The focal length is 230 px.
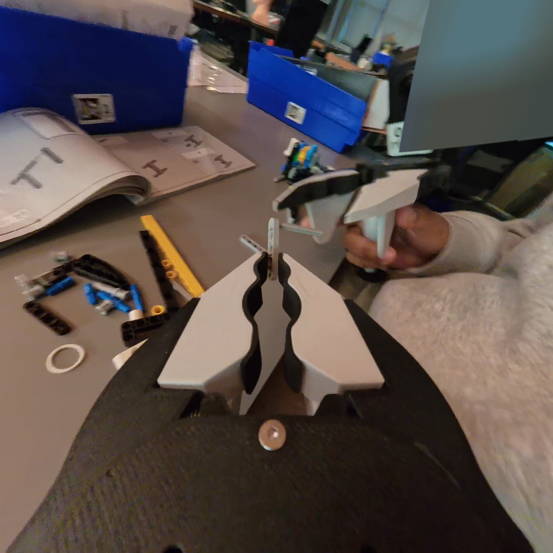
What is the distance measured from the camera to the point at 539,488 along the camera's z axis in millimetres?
96

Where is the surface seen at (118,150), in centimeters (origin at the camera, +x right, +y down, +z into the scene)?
(-18.3, -14.6, 27.0)

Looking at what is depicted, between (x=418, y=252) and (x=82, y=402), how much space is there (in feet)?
1.01

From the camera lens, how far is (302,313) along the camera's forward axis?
8.9 centimetres

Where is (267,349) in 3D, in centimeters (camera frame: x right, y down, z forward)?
(-0.7, 5.6, 17.9)

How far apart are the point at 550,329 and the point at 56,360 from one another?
29.1 cm

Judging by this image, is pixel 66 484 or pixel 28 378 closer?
pixel 66 484

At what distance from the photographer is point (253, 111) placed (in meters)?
0.52

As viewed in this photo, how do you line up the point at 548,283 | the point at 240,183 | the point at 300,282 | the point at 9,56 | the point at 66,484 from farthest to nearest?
the point at 240,183 → the point at 9,56 → the point at 548,283 → the point at 300,282 → the point at 66,484

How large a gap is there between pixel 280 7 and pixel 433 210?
3267 millimetres

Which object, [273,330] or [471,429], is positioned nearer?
[471,429]

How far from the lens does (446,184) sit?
1.42 m

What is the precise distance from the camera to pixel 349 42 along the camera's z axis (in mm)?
4990

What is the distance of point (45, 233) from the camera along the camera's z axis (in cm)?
18.0

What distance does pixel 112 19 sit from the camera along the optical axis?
8.85 inches

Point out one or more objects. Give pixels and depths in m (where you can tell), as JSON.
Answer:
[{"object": "open booklet", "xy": [75, 167], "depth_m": 0.194}, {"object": "black beam", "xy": [155, 269], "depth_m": 0.183}, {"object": "small partial build", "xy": [302, 163], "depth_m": 0.340}, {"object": "white ring", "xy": [65, 358]}, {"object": "grey table", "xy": [239, 194], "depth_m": 0.299}, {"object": "grey axle", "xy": [300, 229], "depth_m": 0.161}]

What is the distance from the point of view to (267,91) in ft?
1.70

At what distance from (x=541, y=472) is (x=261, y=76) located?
67.4cm
